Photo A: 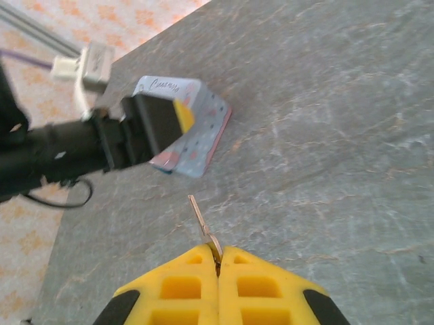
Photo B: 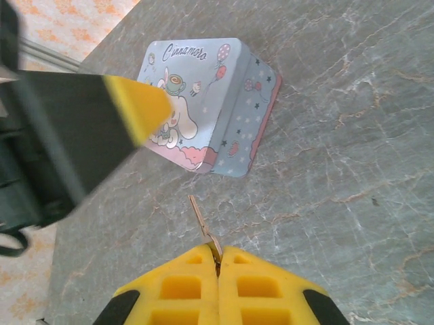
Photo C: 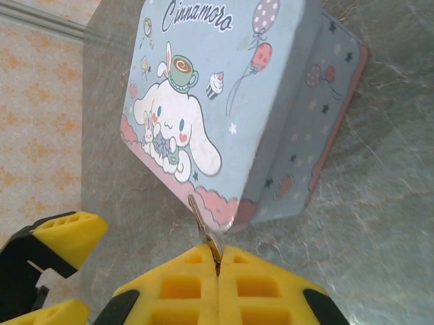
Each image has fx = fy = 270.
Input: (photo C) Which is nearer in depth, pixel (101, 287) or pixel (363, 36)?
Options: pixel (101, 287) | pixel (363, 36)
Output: pixel (363, 36)
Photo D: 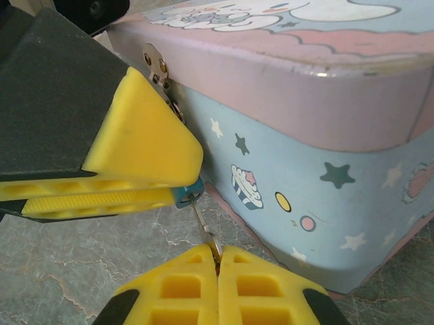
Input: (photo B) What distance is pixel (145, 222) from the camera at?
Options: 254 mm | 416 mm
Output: 416 mm
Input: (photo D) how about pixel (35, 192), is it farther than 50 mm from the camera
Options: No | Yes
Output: Yes
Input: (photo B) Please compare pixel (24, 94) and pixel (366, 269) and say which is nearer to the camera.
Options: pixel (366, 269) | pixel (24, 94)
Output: pixel (24, 94)
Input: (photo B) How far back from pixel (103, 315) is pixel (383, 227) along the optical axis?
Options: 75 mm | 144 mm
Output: 144 mm
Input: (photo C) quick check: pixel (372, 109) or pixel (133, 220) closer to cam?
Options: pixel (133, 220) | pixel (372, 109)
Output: pixel (372, 109)
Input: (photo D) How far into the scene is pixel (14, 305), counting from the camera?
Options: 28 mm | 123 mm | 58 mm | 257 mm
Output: 257 mm
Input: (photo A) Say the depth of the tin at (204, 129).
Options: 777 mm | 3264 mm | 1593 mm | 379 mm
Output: 379 mm
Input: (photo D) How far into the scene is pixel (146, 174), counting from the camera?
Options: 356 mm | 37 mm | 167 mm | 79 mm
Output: 79 mm
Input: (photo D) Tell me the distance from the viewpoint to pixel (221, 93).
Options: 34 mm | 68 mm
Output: 68 mm
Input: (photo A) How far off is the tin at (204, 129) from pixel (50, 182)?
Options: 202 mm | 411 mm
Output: 202 mm
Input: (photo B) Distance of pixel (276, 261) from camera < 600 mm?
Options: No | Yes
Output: Yes
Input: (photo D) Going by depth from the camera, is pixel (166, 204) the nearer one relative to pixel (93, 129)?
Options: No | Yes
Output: No
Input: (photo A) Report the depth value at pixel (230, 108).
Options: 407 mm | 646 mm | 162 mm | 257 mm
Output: 407 mm
